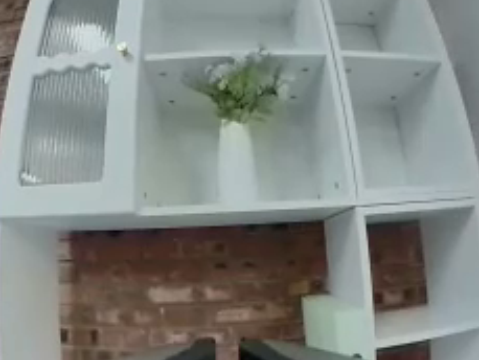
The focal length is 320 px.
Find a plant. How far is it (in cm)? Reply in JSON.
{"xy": [245, 86], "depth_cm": 60.2}
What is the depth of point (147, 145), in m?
0.659
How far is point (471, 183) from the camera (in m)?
0.590
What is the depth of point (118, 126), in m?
0.576
